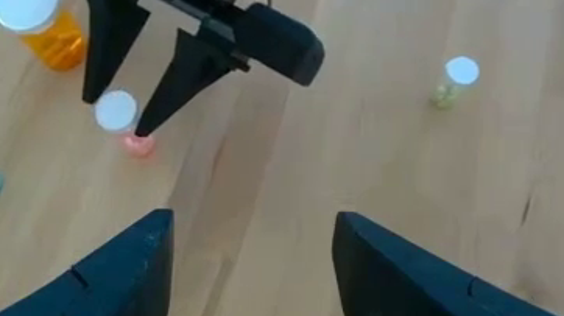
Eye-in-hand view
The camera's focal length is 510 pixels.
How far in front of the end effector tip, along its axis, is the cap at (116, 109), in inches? About 8.4 in along the axis.
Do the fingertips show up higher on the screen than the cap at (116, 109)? No.
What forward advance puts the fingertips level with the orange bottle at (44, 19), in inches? Around 9.9 in forward.
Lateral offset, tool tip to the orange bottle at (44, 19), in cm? Maybe 12.2 cm to the left.
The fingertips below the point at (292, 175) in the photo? Yes.
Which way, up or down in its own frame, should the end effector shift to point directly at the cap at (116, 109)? You'd move down.
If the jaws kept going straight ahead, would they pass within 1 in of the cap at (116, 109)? no
